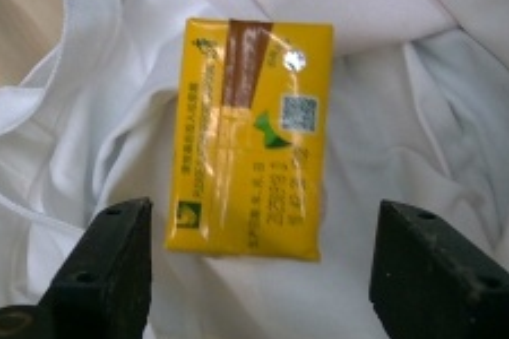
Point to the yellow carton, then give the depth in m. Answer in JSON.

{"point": [249, 136], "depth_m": 0.127}

